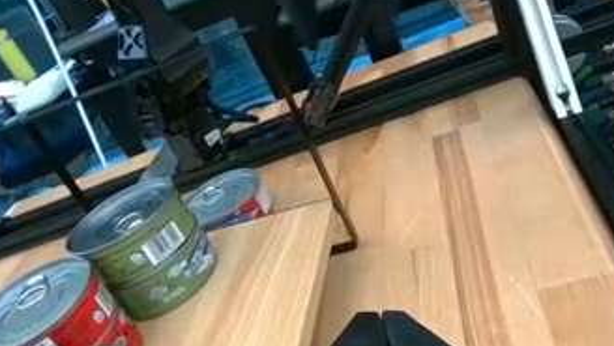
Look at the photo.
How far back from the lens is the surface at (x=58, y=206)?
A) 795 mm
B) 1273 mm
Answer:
A
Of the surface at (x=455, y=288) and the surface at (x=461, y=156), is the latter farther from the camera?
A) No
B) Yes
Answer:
B
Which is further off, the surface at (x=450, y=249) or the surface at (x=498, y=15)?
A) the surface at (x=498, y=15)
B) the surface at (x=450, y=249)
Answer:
A
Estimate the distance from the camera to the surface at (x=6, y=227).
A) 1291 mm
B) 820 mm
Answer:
B
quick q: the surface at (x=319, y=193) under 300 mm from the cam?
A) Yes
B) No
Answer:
B
